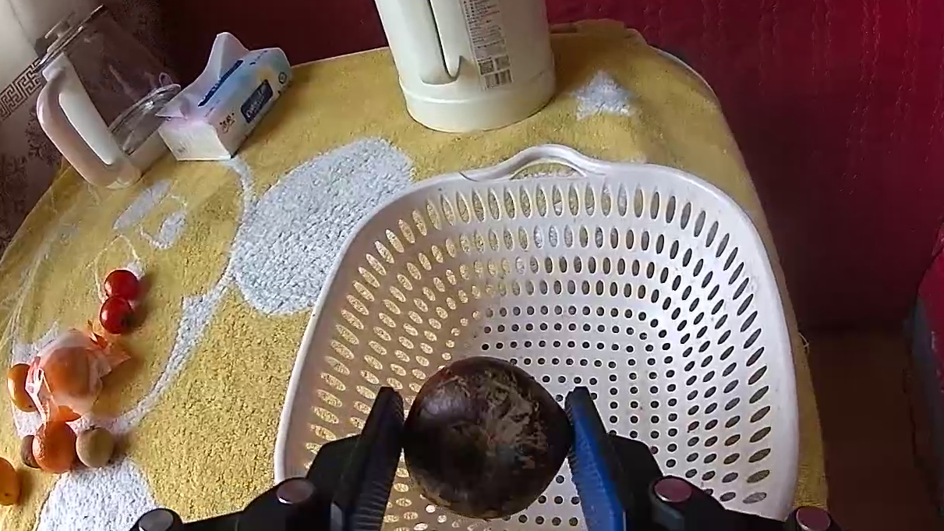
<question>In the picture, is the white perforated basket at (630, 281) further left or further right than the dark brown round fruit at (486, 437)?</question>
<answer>Right.</answer>
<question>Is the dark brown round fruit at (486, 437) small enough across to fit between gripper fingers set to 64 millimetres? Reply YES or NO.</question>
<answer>YES.</answer>
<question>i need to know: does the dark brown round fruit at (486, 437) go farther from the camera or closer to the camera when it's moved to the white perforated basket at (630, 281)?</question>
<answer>Farther.</answer>
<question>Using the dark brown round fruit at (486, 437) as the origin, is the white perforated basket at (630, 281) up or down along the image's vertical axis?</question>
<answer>Up.</answer>
